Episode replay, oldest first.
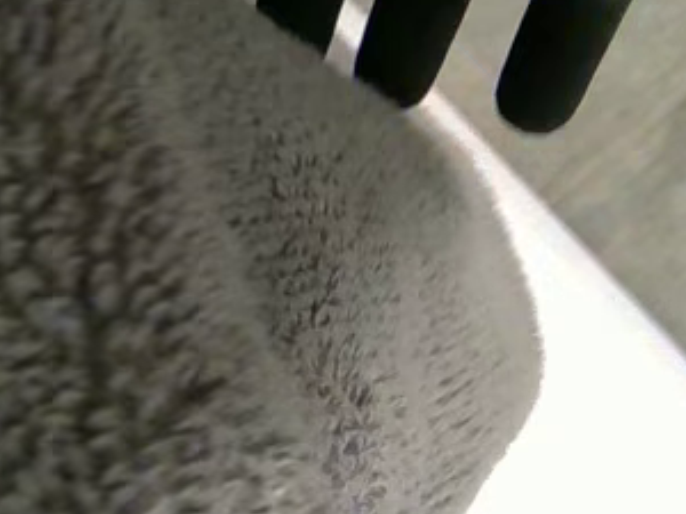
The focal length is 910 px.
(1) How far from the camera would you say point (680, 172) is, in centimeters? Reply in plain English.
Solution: Estimated at 67.7 centimeters.
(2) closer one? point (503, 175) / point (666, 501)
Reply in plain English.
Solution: Point (666, 501) sits closer.
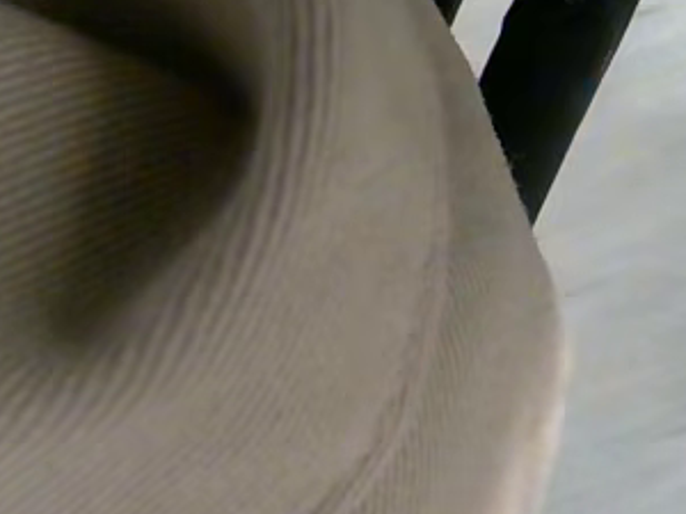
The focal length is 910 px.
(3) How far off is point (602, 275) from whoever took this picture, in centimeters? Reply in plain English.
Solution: Estimated at 56.0 centimeters.
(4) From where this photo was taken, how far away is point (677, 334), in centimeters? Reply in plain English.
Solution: Estimated at 54.9 centimeters.
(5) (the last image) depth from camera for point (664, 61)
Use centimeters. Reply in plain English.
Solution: Depth: 59.4 centimeters.
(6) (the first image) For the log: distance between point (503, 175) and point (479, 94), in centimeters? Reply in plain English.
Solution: Estimated: 8.2 centimeters.
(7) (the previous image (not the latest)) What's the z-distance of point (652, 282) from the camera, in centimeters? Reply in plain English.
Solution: Estimated at 68.1 centimeters.
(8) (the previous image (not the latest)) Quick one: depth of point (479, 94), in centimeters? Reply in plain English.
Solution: Roughly 74.3 centimeters from the viewpoint.
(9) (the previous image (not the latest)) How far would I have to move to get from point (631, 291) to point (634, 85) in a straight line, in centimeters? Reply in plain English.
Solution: Around 14.9 centimeters.
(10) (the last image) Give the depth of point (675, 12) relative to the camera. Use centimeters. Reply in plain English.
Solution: Its depth is about 60.2 centimeters.
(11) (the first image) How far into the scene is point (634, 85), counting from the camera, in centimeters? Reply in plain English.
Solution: 69.2 centimeters from the camera.
